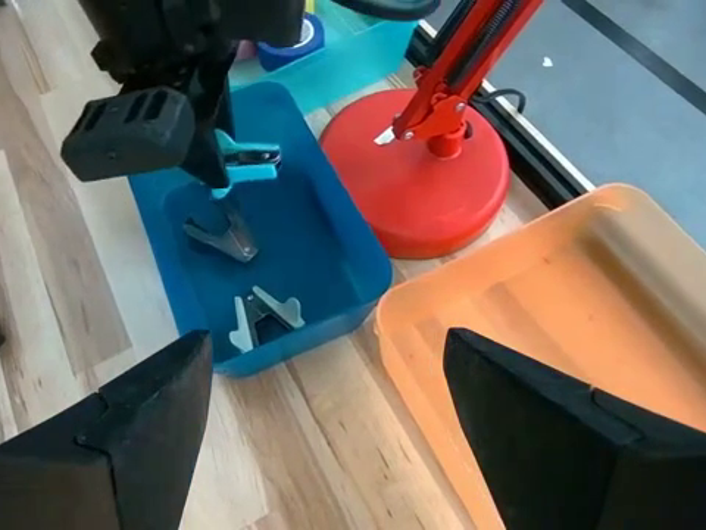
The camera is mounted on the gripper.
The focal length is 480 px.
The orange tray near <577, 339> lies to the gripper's right.
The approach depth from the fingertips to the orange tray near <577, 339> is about 18.0 cm.
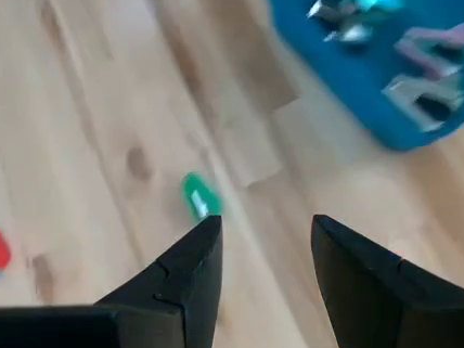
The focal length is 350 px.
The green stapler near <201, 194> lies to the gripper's left.
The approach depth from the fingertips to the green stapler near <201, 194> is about 15.6 cm.
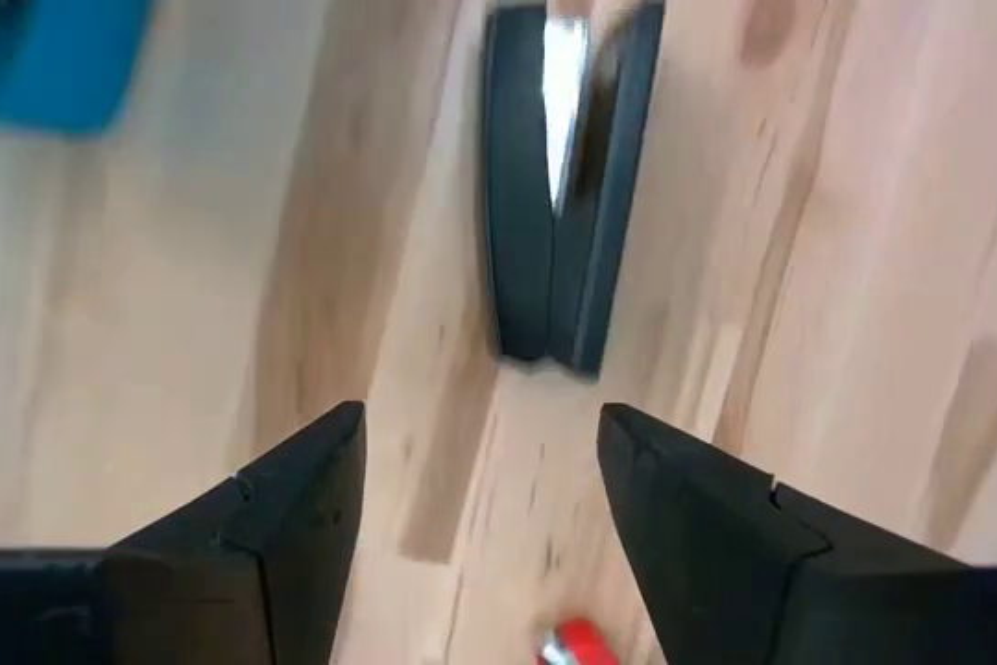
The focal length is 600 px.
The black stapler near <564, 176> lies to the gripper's right.
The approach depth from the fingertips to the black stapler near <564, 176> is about 10.0 cm.
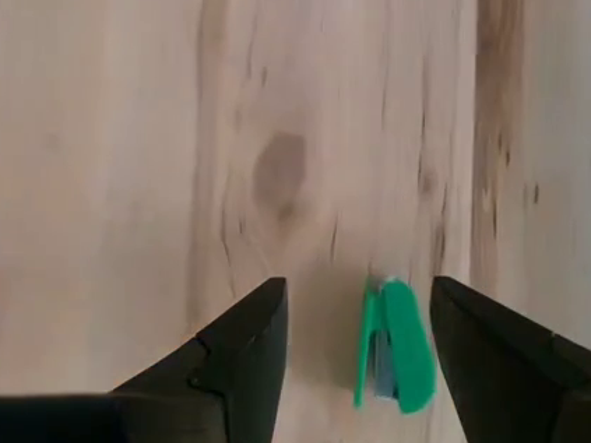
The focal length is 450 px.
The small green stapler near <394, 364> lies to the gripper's right.
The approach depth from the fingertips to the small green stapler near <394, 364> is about 1.5 cm.
